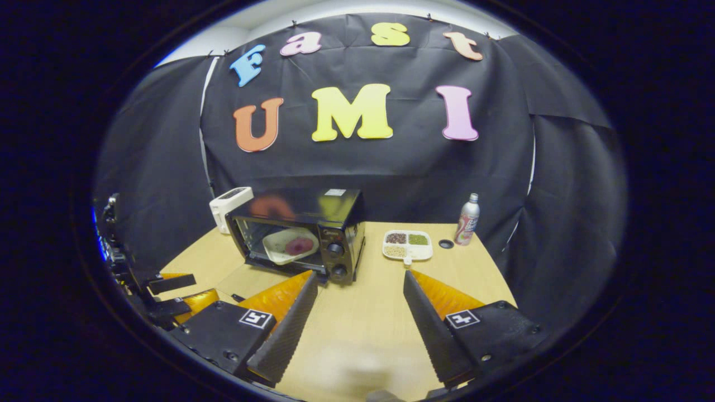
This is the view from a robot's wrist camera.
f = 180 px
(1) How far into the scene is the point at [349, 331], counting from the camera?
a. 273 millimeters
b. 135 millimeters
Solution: a.
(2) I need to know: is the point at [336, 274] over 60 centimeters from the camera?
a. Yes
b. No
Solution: b.
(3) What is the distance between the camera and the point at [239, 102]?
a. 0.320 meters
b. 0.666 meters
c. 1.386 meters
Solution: b.
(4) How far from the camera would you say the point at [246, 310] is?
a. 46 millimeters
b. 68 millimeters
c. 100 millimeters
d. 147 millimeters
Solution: b.
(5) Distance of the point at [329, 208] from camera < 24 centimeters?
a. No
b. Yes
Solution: a.
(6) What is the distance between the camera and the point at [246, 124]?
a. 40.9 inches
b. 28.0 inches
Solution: b.
